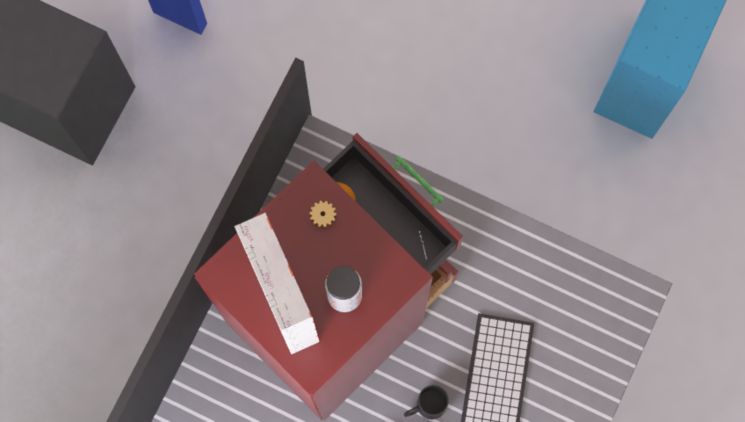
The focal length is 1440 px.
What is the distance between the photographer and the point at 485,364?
3.257 m

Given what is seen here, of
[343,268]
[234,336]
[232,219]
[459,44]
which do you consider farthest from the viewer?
[459,44]

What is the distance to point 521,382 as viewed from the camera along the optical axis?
325.0 centimetres

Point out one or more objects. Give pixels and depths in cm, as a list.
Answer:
- jar (343,288): 256.2 cm
- gear (321,210): 271.9 cm

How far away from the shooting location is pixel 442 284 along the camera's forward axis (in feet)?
10.359

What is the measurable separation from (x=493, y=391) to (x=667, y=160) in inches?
47.08

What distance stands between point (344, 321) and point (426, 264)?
0.770 feet

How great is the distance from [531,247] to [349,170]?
64.1cm

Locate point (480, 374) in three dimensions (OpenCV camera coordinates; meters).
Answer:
(0.243, 0.368, 3.252)

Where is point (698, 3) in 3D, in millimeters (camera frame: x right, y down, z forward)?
(850, -541, 3746)

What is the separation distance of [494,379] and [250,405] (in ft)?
1.815

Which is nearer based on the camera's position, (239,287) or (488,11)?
(239,287)

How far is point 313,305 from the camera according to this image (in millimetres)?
2699

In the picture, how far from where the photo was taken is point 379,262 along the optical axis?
2.717m

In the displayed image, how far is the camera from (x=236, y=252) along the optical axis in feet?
8.929

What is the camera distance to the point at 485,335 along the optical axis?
3271 mm

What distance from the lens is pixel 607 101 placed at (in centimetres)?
402.9

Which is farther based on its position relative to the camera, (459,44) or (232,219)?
(459,44)
